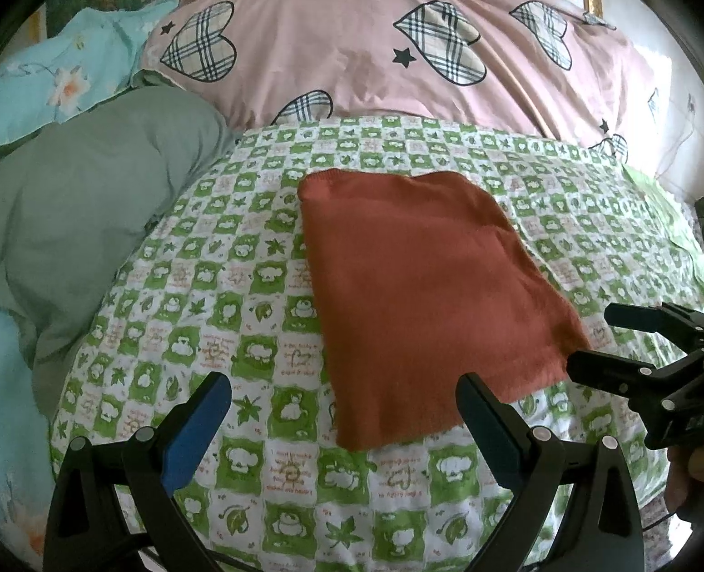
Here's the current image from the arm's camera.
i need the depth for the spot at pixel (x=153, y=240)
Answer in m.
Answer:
It's about 0.347 metres away.
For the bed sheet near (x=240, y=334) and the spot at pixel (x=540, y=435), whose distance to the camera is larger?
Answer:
I think the bed sheet near (x=240, y=334).
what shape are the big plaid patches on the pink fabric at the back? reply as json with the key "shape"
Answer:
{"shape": "heart"}
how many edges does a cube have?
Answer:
12
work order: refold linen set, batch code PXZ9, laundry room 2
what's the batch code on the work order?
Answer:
PXZ9
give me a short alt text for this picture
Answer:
robot grippers over a rust-red cloth on a bed
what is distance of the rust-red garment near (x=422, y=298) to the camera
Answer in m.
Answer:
0.227 metres from the camera.
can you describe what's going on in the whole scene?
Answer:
a rust-red piece of fabric is laid out on a green and white patterned sheet, with pink, grey-green and light blue bedding around it. black gripper jaws with blue inner faces reach in from the bottom, and another black gripper comes in from the right with part of a hand near it.
